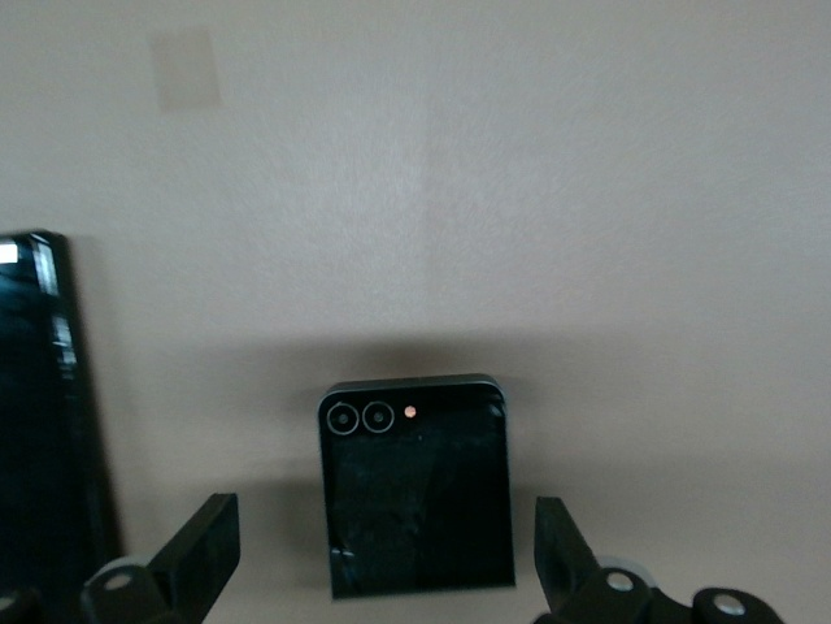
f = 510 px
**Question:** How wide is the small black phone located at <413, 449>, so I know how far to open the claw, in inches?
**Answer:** 2.7

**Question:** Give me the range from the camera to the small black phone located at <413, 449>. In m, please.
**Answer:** 0.184

